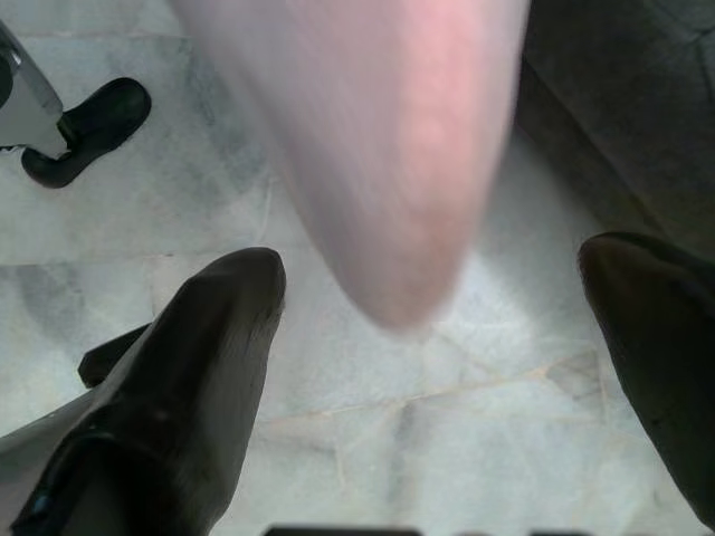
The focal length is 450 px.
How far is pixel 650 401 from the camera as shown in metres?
0.077

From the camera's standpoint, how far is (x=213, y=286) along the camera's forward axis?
0.247 feet

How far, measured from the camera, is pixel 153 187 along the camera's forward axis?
652mm

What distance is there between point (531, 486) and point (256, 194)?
665 millimetres

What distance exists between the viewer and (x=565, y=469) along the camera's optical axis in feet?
2.515

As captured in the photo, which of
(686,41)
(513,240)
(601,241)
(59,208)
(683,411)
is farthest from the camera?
(513,240)

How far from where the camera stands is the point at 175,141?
65.2cm

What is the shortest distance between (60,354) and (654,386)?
761 mm

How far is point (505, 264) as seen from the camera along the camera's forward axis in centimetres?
72.7

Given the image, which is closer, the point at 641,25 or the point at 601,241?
the point at 601,241

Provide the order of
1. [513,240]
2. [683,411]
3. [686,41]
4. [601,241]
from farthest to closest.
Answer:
[513,240] → [686,41] → [601,241] → [683,411]

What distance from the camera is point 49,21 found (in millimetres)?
626

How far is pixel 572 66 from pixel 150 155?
55.3cm

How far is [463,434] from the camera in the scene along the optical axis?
0.740 metres

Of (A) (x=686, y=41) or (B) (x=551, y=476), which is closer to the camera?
(A) (x=686, y=41)

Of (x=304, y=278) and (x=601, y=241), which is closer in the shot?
(x=601, y=241)

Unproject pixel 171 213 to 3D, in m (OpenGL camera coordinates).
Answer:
(-0.268, 0.066, -0.656)

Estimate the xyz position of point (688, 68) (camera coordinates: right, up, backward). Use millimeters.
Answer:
(269, 154, -362)

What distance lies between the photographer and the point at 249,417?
83 millimetres

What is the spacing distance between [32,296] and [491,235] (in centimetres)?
69.1

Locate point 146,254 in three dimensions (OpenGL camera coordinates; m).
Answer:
(-0.304, 0.008, -0.656)

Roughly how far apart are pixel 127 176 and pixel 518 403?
70.7cm

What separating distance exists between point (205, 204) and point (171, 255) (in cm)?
8.9
